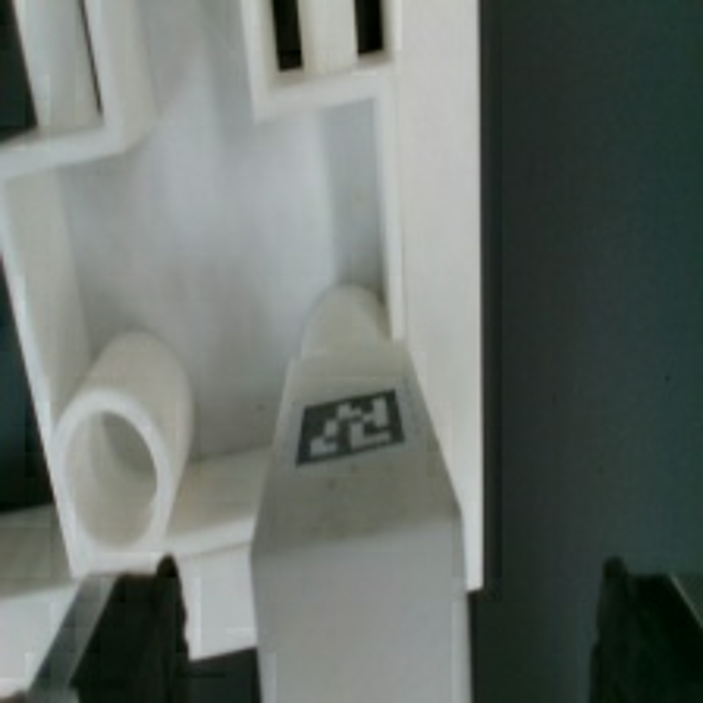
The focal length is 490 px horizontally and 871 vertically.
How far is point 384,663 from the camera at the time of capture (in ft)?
0.26

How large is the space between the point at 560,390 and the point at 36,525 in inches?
7.12

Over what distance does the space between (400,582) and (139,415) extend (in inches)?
3.68

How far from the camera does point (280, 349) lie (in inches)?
6.46

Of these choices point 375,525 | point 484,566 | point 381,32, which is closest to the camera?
point 375,525

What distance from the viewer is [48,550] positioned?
0.520 ft

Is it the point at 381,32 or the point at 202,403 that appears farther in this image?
the point at 202,403

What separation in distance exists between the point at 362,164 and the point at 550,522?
0.340ft

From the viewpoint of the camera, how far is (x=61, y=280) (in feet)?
0.48

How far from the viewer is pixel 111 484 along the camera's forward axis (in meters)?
0.16

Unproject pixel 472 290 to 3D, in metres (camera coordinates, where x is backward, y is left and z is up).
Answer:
(-0.135, -0.031, 0.009)

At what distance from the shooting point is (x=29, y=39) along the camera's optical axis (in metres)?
0.13

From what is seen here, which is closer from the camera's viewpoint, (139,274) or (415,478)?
(415,478)

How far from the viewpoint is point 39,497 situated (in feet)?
0.56

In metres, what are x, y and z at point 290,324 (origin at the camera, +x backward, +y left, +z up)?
(-0.163, 0.022, 0.004)

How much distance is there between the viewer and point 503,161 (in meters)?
0.16

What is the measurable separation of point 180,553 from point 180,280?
1.88 inches

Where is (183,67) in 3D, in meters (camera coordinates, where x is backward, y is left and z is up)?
(-0.145, 0.050, 0.046)

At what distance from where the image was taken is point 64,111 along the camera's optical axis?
0.430ft

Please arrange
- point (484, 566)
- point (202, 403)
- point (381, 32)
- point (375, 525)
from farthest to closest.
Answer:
point (484, 566) → point (202, 403) → point (381, 32) → point (375, 525)

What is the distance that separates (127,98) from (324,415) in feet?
0.24

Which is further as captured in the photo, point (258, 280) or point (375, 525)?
point (258, 280)

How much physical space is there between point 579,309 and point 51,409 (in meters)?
0.16
